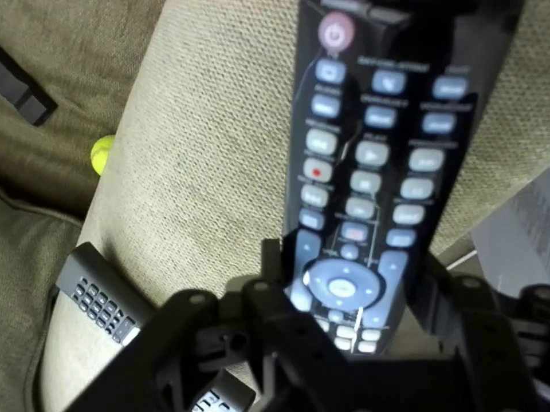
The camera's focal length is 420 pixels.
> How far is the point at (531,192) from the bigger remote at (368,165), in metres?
Approximately 0.415 m.
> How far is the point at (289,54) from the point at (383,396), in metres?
Approximately 0.185 m.
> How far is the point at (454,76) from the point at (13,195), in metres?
Approximately 0.668 m.
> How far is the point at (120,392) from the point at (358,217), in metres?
Approximately 0.079 m.
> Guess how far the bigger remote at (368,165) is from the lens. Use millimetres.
Somewhere near 115 mm.
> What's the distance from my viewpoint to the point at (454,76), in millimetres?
About 98 mm.
